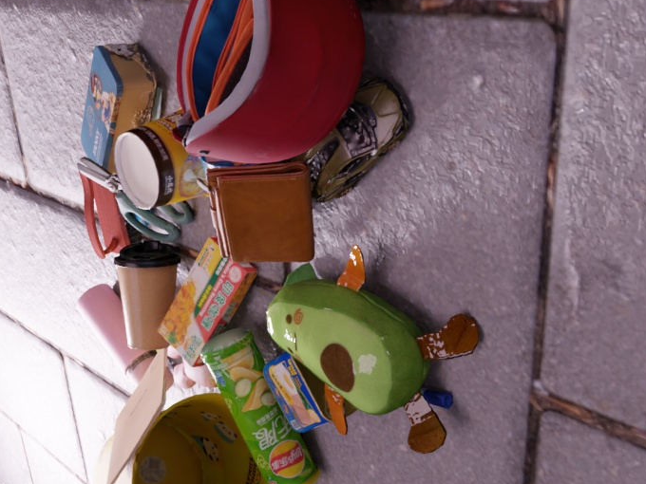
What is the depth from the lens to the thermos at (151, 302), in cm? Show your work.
Opposite edges: (150, 240), (135, 350)
Physical size across the view ~ 15.3 cm
Size in the image = sqrt((150 - 135)**2 + (350 - 240)**2) = 111 px
Focal length ~ 870 px
Depth = focal length * physical size / size in the image = 870 * 15.3 / 111 = 119.9 cm
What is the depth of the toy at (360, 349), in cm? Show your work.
Opposite edges: (275, 295), (451, 404)
Physical size across the view ~ 21.7 cm
Size in the image = sqrt((451 - 275)**2 + (404 - 295)**2) = 207 px
Depth = focal length * physical size / size in the image = 870 * 21.7 / 207 = 91.2 cm
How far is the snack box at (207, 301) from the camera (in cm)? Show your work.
Opposite edges: (245, 263), (185, 362)
Physical size across the view ~ 15.0 cm
Size in the image = sqrt((245 - 185)**2 + (362 - 263)**2) = 116 px
Depth = focal length * physical size / size in the image = 870 * 15.0 / 116 = 112.5 cm
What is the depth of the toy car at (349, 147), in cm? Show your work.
Opposite edges: (400, 91), (311, 197)
Physical size across the view ~ 13.4 cm
Size in the image = sqrt((400 - 311)**2 + (197 - 91)**2) = 138 px
Depth = focal length * physical size / size in the image = 870 * 13.4 / 138 = 84.5 cm
